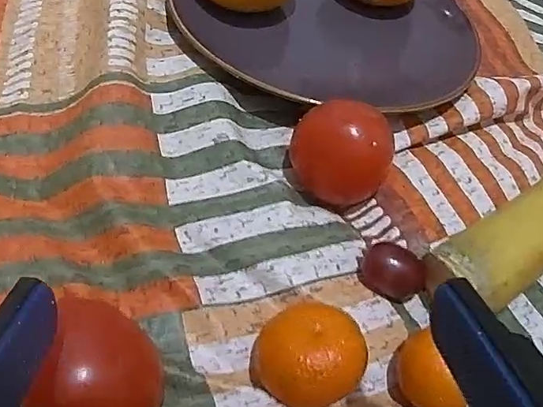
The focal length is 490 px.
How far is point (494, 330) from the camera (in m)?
0.08
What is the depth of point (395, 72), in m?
0.27
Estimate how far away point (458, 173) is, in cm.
22.8
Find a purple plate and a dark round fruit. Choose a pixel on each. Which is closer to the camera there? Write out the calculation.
Purple plate: at (323, 58), depth: about 27.1 cm
Dark round fruit: at (392, 270), depth: about 17.9 cm
Compare the depths: 17.9 < 27.1
Closer to the camera: dark round fruit
